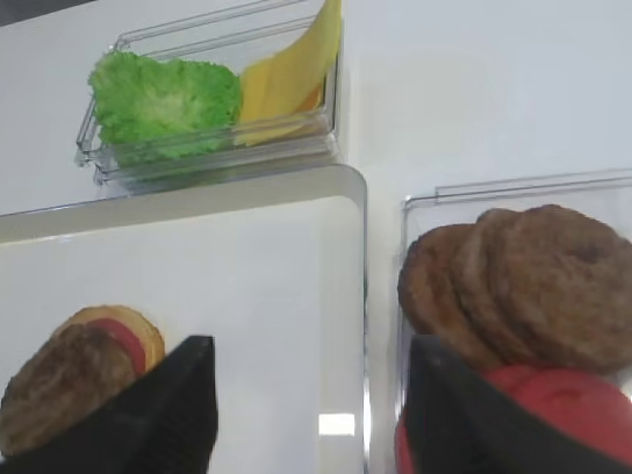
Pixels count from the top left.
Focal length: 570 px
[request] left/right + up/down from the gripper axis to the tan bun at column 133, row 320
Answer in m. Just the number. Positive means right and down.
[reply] [-0.120, 0.111]
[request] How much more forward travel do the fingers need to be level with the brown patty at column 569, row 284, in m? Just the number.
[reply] 0.157
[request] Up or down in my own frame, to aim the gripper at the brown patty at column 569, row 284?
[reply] down
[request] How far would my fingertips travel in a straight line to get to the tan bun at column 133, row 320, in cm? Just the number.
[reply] 29.0
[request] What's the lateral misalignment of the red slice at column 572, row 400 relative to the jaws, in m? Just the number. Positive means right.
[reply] 0.125
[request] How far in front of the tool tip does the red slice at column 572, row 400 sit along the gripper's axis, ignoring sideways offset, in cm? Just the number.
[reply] 12.5
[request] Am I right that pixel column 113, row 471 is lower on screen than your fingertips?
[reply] yes
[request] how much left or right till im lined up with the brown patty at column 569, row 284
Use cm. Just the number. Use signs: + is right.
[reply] 13.0
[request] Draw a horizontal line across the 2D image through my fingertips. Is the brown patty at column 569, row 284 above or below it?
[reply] above
